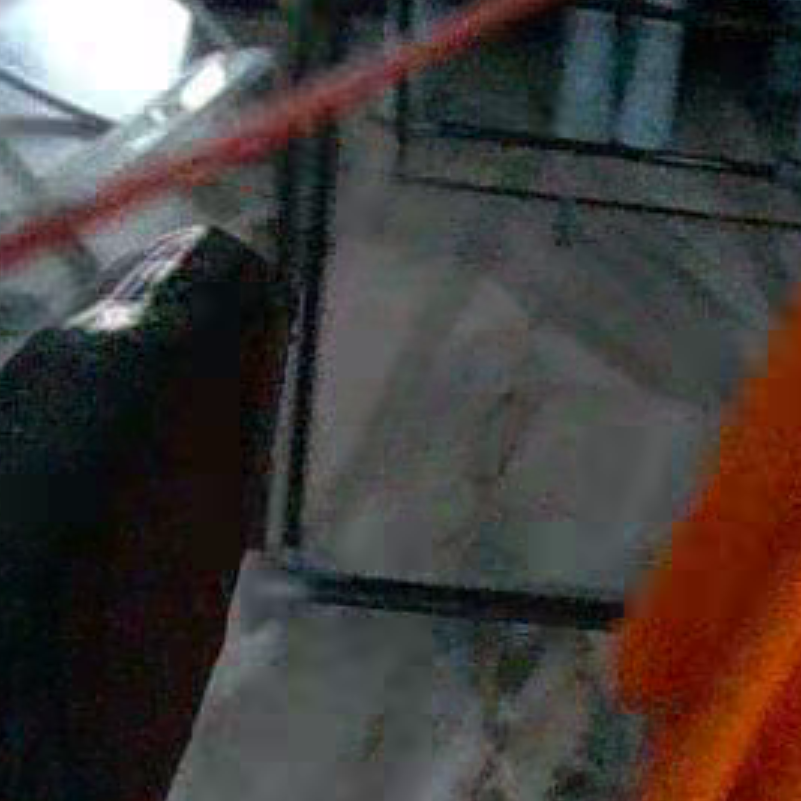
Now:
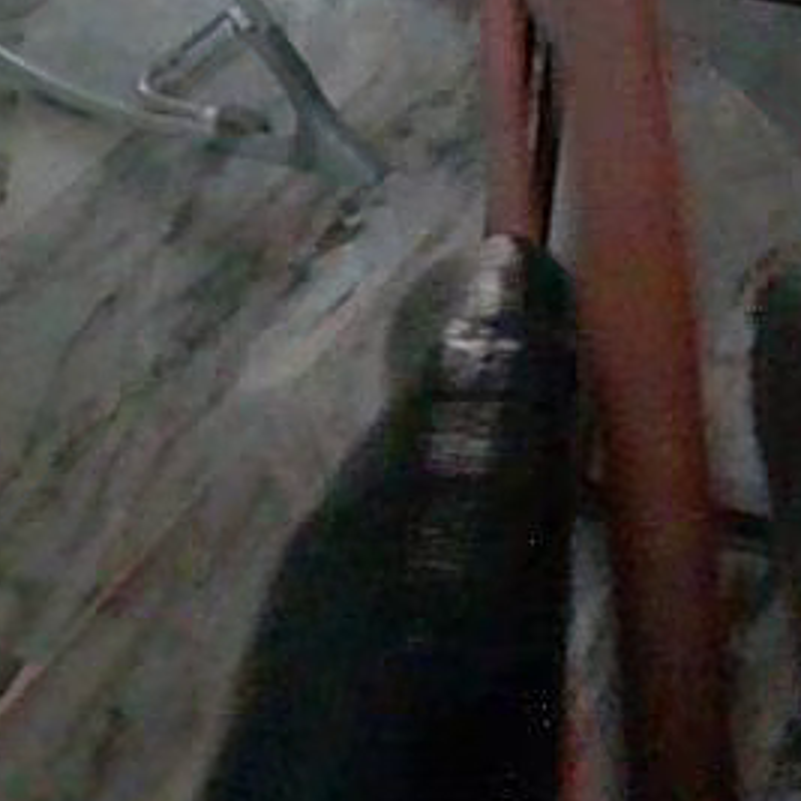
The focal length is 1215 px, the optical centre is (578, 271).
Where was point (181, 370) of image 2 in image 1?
out of view
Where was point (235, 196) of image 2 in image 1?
hidden
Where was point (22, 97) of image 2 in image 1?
out of view
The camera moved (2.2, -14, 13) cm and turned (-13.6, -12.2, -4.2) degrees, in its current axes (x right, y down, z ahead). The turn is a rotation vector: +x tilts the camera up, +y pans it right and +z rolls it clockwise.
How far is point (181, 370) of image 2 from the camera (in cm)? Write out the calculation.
Match in image 1: out of view, so can't triangulate
Depth ~ 90.7 cm
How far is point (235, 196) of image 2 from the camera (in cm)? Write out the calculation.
Match in image 1: hidden, so can't triangulate
Depth ~ 101.3 cm
